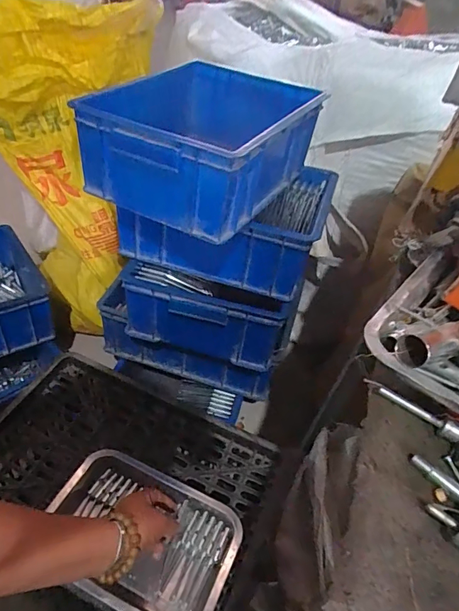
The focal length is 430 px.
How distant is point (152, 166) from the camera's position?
0.578m

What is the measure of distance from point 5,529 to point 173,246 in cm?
50.2

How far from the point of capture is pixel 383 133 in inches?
35.58

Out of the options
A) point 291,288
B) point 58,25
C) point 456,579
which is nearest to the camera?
point 456,579

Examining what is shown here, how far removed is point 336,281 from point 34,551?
3.057 ft

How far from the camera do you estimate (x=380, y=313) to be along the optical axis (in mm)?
421

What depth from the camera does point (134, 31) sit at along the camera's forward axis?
0.803 m

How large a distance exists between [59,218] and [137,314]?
1.165 feet

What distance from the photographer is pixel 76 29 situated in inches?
32.07

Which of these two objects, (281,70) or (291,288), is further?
(281,70)

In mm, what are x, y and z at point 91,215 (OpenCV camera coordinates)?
(-325, -208, 997)

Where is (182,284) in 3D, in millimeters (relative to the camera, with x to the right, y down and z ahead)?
(-87, -35, 775)

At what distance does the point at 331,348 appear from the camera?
45.84 inches

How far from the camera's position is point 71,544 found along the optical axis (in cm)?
39.4

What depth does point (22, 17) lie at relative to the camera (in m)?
0.812

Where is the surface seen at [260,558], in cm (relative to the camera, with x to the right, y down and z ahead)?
(6.0, 49.5, 80.1)

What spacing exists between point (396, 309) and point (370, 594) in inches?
9.83

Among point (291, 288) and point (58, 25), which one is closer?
point (291, 288)

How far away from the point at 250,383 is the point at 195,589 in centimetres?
44.5

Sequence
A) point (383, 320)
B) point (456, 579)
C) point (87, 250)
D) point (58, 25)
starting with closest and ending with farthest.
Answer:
point (456, 579) < point (383, 320) < point (58, 25) < point (87, 250)

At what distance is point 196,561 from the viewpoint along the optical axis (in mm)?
563

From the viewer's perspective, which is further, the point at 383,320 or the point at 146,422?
the point at 146,422

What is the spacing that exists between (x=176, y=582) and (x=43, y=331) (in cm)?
62.1
